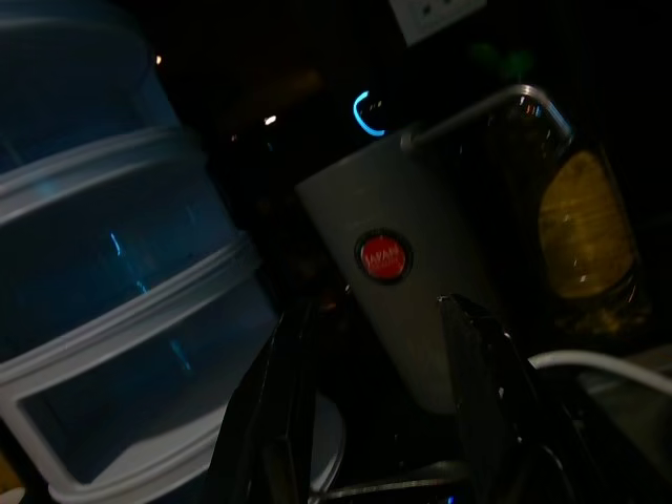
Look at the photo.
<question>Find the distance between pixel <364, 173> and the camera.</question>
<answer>approximately 322mm</answer>
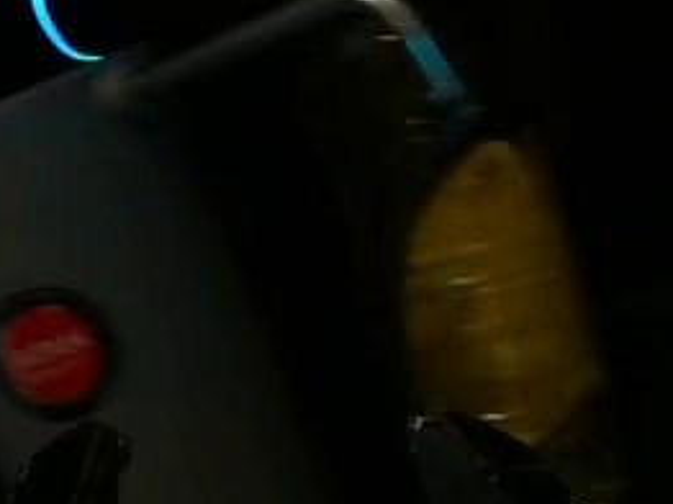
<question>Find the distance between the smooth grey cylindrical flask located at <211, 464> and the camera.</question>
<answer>approximately 360mm</answer>
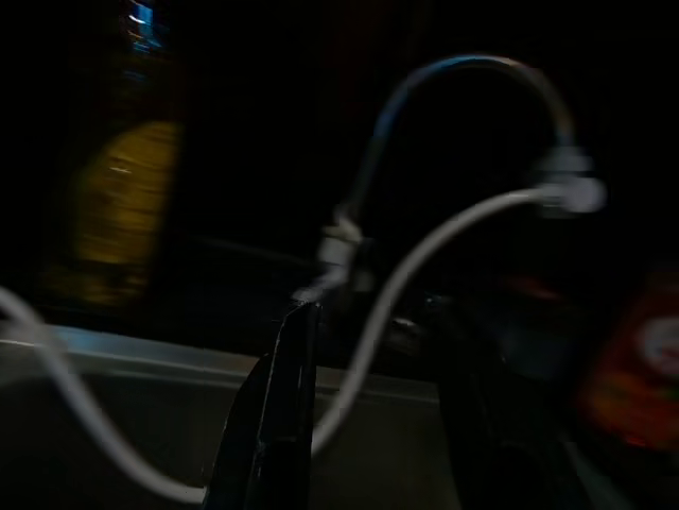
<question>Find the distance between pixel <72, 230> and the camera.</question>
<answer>approximately 348mm</answer>
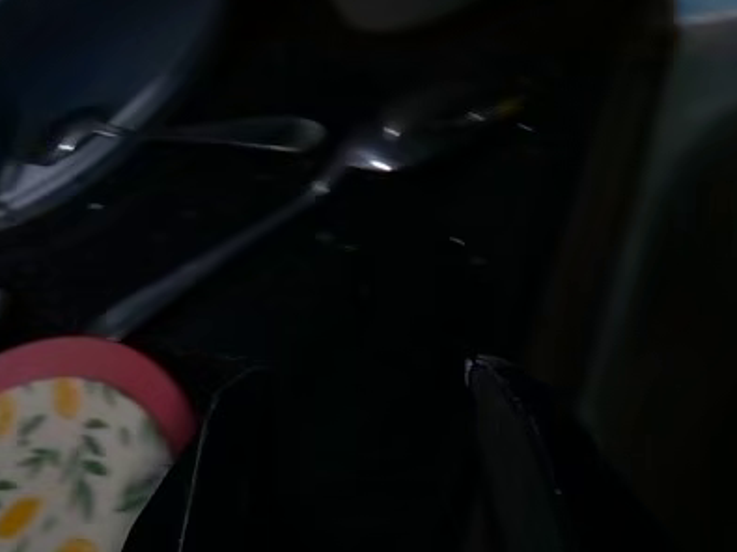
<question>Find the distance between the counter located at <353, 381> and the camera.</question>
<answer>approximately 211mm</answer>
